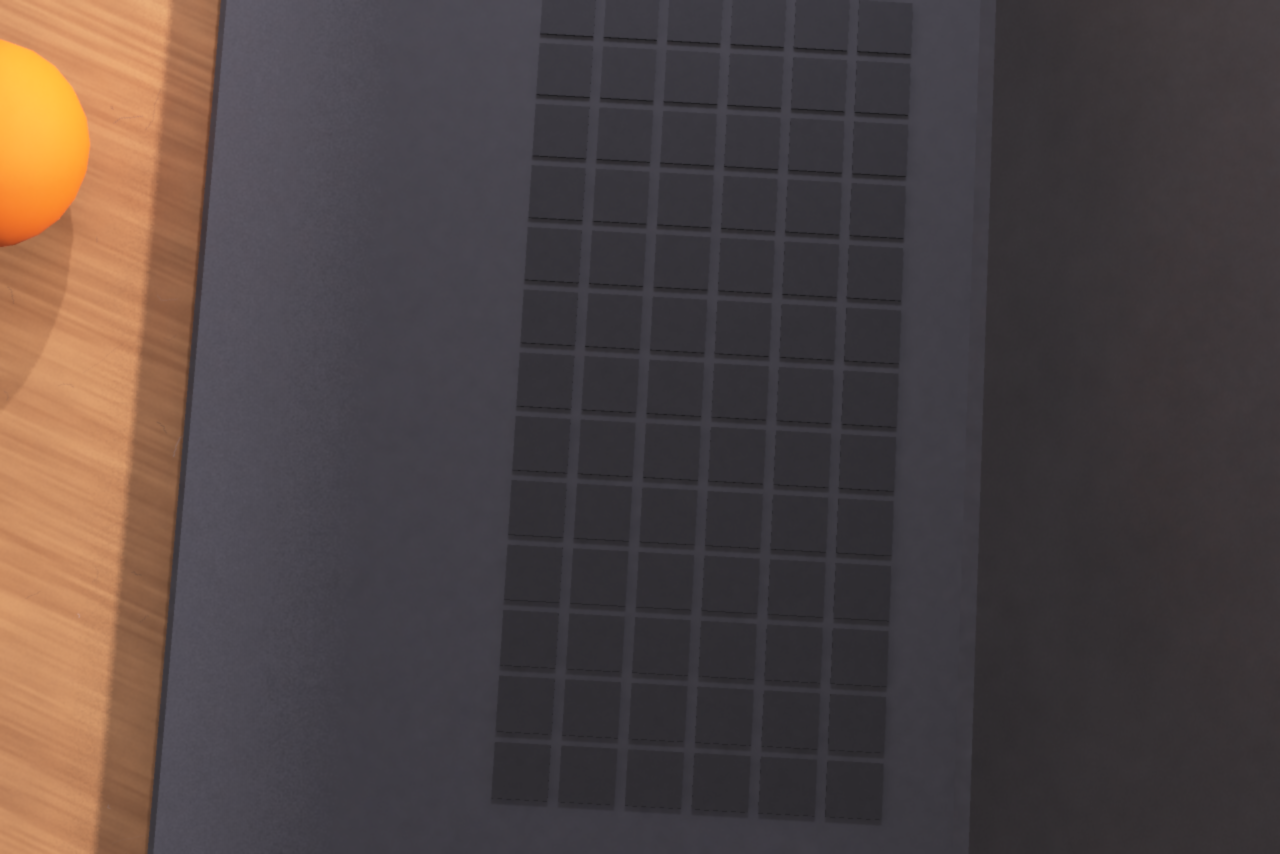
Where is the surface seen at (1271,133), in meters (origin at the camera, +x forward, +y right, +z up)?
(0.760, 0.160, 0.075)

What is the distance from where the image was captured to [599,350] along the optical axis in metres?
0.877

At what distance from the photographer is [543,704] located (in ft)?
2.807

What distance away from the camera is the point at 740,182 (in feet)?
2.910

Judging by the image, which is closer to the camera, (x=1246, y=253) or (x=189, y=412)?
(x=1246, y=253)

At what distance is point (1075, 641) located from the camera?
80.8 centimetres

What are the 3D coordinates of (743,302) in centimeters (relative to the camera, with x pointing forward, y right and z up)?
(88.0, 3.0, 3.7)

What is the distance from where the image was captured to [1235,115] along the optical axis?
775 mm

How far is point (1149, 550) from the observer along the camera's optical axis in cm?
78.3

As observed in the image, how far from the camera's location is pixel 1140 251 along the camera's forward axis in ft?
2.643

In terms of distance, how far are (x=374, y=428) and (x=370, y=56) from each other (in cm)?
11.3

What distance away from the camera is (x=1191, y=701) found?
0.758 m

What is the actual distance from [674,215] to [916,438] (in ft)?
0.319

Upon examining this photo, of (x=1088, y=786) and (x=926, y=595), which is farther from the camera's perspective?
(x=926, y=595)

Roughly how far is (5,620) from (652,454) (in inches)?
7.65

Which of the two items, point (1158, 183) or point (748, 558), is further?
point (748, 558)

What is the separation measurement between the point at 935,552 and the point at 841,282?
0.085 metres
